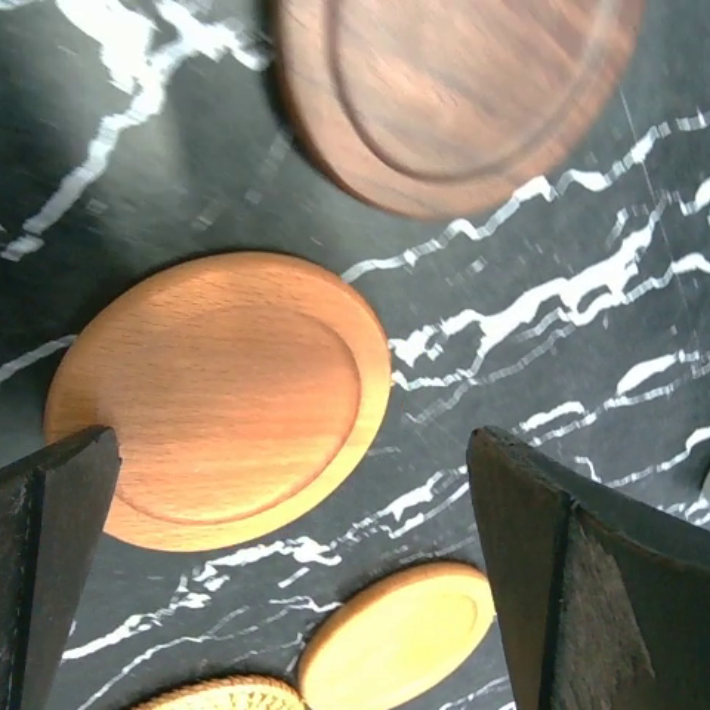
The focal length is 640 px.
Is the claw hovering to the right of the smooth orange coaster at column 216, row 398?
Yep
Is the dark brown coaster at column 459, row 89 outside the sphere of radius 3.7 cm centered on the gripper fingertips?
Yep
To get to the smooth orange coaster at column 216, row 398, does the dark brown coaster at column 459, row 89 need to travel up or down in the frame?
Down
